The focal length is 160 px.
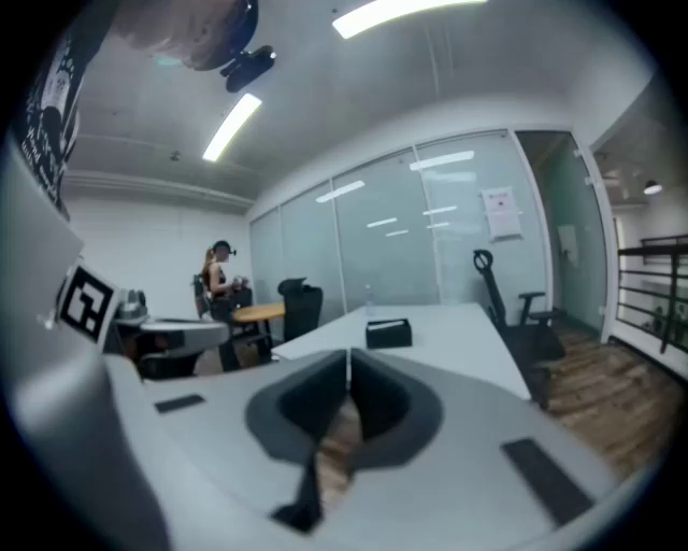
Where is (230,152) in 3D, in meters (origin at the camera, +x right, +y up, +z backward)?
(-2.195, 2.240, -2.178)

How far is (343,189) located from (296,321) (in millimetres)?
1631

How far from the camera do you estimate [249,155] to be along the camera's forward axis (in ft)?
7.923

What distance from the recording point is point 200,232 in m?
2.547

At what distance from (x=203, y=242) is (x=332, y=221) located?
278.2 centimetres

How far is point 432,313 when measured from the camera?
1016 millimetres

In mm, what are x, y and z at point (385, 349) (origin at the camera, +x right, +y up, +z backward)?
(157, -329, -649)

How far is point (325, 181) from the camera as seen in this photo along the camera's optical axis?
2051 millimetres

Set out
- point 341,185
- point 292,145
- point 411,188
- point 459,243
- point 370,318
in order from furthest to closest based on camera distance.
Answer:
1. point 292,145
2. point 341,185
3. point 411,188
4. point 459,243
5. point 370,318

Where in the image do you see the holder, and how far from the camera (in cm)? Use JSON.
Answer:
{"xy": [387, 335], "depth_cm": 65.2}

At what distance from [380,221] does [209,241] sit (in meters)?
3.346

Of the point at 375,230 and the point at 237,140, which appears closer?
the point at 375,230

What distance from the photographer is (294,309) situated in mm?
1368

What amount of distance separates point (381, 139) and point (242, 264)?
339.7 cm

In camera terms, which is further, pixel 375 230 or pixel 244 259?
pixel 244 259

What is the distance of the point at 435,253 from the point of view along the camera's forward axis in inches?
56.21

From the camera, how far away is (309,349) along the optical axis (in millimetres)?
717

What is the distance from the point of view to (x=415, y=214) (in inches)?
59.26
